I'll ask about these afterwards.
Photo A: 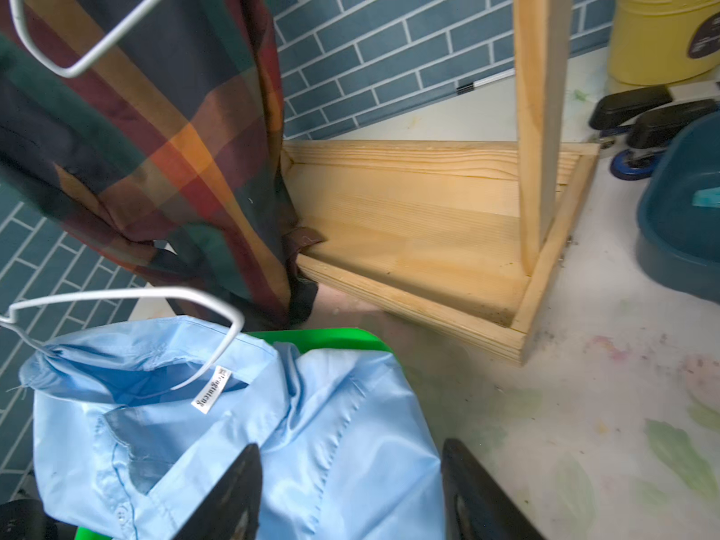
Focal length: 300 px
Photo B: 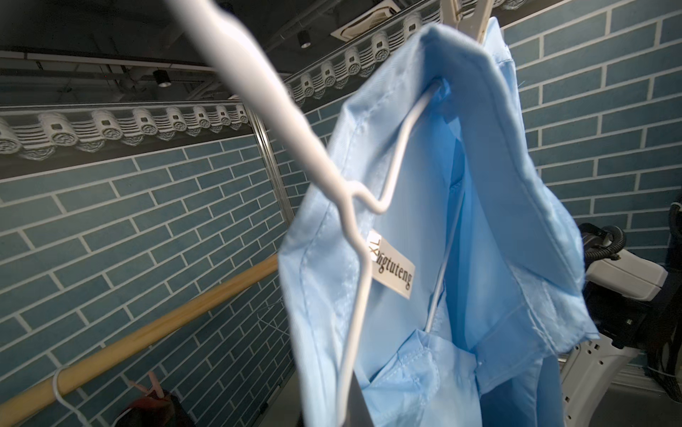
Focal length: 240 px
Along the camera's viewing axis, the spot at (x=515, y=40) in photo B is 536 mm out.
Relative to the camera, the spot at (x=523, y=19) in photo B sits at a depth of 523 mm.
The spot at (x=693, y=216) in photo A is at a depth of 318 mm.
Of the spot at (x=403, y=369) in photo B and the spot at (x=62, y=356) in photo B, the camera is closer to the spot at (x=403, y=369) in photo B.
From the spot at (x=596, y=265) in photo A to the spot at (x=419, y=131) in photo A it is 359 mm.
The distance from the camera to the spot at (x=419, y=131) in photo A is 570 mm.
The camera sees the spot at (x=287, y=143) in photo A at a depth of 674 mm.
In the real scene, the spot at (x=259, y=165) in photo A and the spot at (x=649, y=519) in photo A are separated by 489 mm, point to point.
